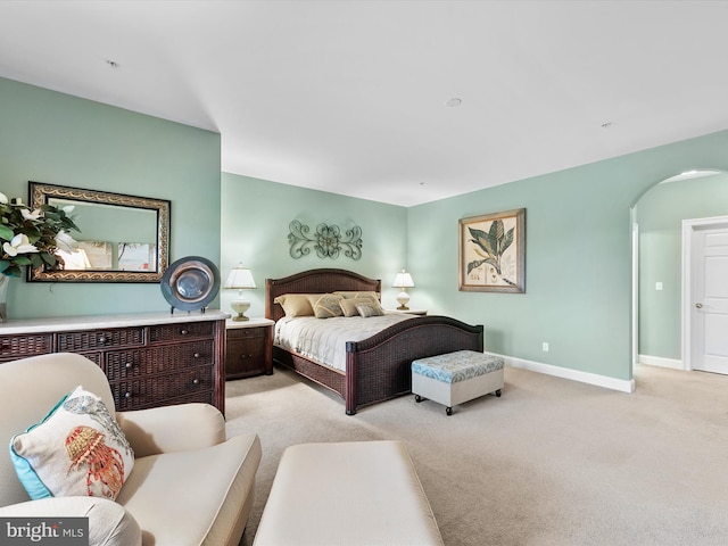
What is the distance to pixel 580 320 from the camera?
13.3 ft

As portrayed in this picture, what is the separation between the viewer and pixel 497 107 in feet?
8.91

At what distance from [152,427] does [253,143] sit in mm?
2847

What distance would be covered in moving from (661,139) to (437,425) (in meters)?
3.53

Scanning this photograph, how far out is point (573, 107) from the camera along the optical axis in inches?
107

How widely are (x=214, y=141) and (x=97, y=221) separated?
120cm

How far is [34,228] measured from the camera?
219 centimetres

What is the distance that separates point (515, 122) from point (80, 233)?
3717mm

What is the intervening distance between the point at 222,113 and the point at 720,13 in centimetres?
323

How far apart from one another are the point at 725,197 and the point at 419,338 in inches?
170

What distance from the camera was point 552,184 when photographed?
4.34 metres

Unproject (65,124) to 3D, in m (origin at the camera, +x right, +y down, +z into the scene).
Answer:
(-2.26, -1.12, 2.53)

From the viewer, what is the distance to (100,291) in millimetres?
2680

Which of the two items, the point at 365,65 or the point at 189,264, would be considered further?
the point at 189,264

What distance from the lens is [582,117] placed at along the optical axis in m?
2.89

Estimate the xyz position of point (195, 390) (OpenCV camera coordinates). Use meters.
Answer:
(-1.35, 0.94, 2.67)

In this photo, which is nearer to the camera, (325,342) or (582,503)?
(582,503)

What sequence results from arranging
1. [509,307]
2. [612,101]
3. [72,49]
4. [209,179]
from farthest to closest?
1. [509,307]
2. [209,179]
3. [612,101]
4. [72,49]

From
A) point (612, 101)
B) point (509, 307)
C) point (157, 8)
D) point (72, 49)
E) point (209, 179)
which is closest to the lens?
point (157, 8)

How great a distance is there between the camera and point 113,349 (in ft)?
7.59

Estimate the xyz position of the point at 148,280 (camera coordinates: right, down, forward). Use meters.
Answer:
(-1.85, 0.06, 2.87)

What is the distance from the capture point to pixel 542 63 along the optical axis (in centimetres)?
216

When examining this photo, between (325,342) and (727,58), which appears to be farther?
(325,342)
